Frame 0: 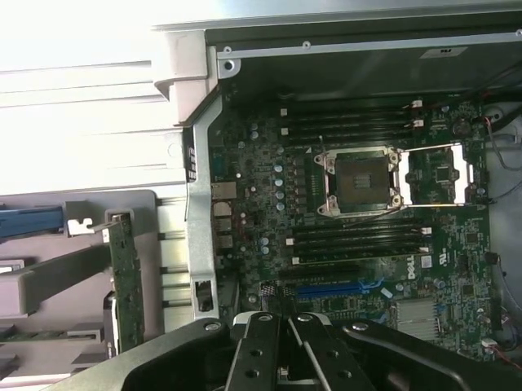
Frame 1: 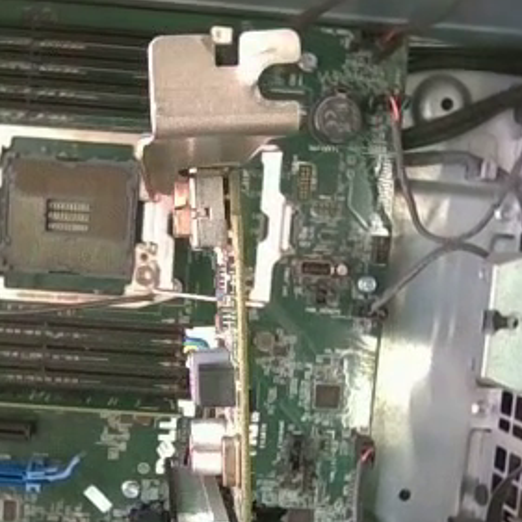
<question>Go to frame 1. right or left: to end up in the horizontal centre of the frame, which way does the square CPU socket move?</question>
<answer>right</answer>
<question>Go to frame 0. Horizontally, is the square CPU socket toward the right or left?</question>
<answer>right</answer>
